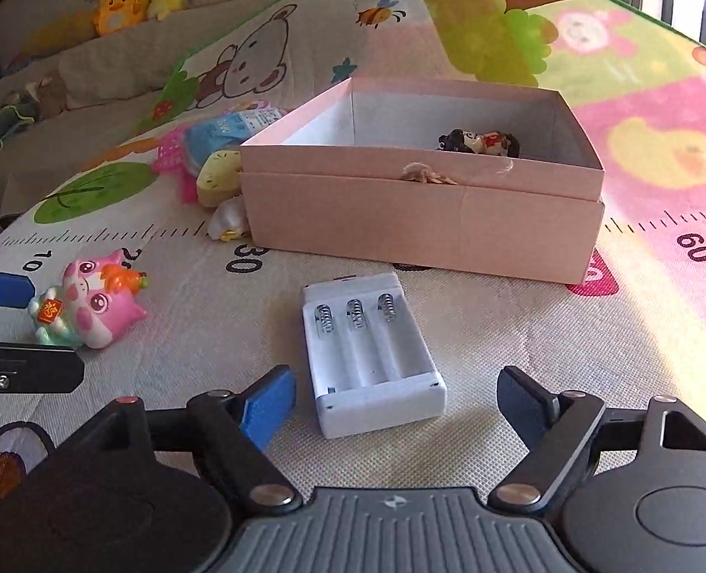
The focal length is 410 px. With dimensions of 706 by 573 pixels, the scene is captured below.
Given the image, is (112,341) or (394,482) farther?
(112,341)

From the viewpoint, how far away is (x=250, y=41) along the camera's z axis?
730 millimetres

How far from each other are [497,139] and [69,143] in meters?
1.133

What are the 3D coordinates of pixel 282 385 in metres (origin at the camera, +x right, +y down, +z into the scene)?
(-0.021, 0.029, 0.118)

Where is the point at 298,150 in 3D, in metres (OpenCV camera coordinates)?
(-0.030, -0.072, 0.214)

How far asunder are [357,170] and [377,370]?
0.355ft

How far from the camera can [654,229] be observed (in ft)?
0.809

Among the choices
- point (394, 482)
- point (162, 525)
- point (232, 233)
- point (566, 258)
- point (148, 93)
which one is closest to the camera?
point (162, 525)

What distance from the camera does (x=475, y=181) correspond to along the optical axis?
19.3 centimetres

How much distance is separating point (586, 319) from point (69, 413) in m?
0.267

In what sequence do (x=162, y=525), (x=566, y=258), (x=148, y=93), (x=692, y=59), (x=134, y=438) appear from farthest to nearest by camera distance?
(x=148, y=93)
(x=692, y=59)
(x=566, y=258)
(x=134, y=438)
(x=162, y=525)

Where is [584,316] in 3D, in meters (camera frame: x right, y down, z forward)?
(0.119, 0.017, 0.192)

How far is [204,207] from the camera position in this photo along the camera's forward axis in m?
0.321

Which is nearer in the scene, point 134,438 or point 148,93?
point 134,438

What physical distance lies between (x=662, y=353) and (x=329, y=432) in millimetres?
163

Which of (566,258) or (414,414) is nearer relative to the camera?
(414,414)

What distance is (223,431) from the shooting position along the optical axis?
0.252ft

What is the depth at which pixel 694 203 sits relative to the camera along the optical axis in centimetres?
24.9

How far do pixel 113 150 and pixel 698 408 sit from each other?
655mm

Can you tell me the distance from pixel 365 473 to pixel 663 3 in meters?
4.137

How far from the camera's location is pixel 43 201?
1.304 ft

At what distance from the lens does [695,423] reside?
0.063 meters

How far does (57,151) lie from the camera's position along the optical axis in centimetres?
90.4
